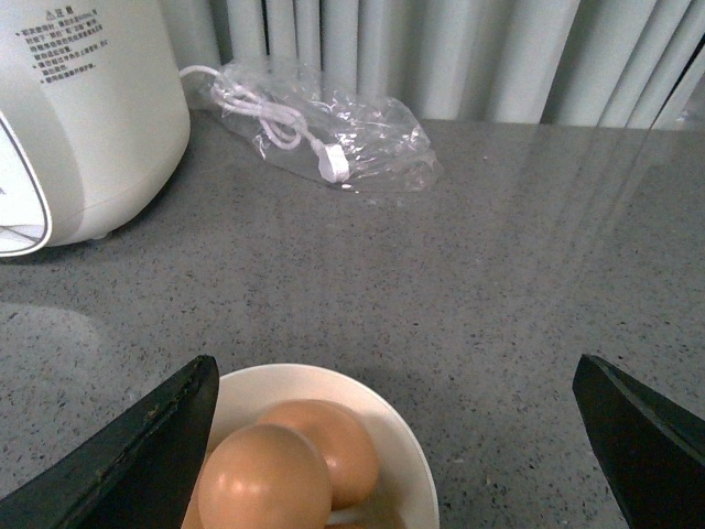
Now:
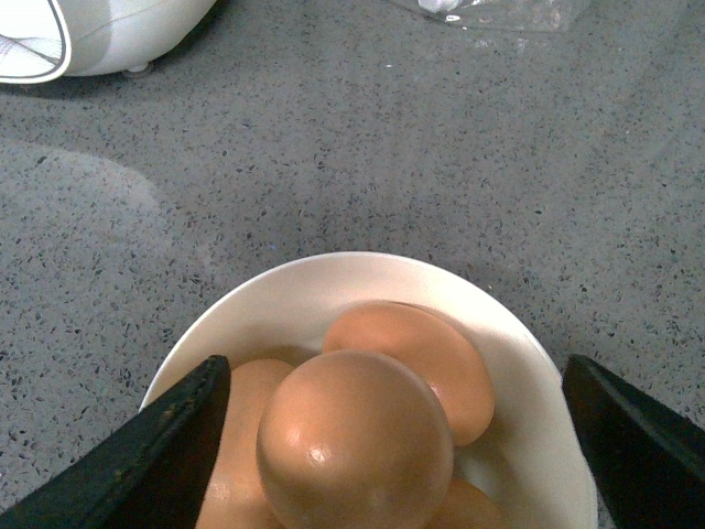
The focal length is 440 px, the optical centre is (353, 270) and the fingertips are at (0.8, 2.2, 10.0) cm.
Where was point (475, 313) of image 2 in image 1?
[362, 403]
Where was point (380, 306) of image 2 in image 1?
[294, 403]
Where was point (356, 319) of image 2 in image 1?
[275, 413]
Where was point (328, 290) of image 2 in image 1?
[255, 395]
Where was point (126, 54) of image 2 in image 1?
[92, 228]
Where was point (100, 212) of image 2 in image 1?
[65, 354]
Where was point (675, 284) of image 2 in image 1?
[517, 367]
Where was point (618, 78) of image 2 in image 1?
[468, 222]
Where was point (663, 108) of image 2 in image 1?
[500, 241]
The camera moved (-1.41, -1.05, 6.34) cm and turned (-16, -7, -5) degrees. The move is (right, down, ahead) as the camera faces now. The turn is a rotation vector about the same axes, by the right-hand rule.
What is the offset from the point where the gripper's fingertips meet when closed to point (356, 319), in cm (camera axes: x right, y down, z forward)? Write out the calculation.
Match in image 1: (275, 413)
Lens distortion: small
With the camera's turn undone = (275, 413) rotated by (16, 7, 5) degrees = (326, 280)
Disparity in y = 280 - 319 = -39 px
Pixels from centre = 280 - 270 = 10 px
Depth = (focal length · move down - pixels from centre · move ahead) / disparity = (440 · (-1.05) - 10 · 6.34) / (-39) = (-462 - 63.4) / (-39) = -525.4 / (-39) = 13.5 cm
Right of the camera = (x - centre x) · depth / focal length = (356 - 353) · 13.5 / 440 = 0.1 cm
Down from the camera = (y - centre y) · depth / focal length = (319 - 270) · 13.5 / 440 = 1.5 cm
Offset = (right, down, depth) - fingertips = (0.1, 1.5, 13.5) - (0.8, 2.2, 10.0) = (-0.7, -0.7, 3.5) cm
Would the fingertips close on that exact spot? no
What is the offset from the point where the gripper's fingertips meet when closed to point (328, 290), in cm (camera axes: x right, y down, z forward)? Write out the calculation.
Match in image 1: (255, 395)
Lens distortion: small
With the camera's turn undone = (255, 395) rotated by (16, 7, 5) degrees = (308, 262)
Disparity in y = 262 - 290 = -28 px
Pixels from centre = 262 - 270 = -8 px
Depth = (focal length · move down - pixels from centre · move ahead) / disparity = (440 · (-1.05) - (-8) · 6.34) / (-28) = (-462 - (-50.72)) / (-28) = -411.28 / (-28) = 14.7 cm
Right of the camera = (x - centre x) · depth / focal length = (328 - 353) · 14.7 / 440 = -0.8 cm
Down from the camera = (y - centre y) · depth / focal length = (290 - 270) · 14.7 / 440 = 0.7 cm
Offset = (right, down, depth) - fingertips = (-0.8, 0.7, 14.7) - (0.8, 2.2, 10.0) = (-1.6, -1.5, 4.7) cm
Would the fingertips close on that exact spot? no
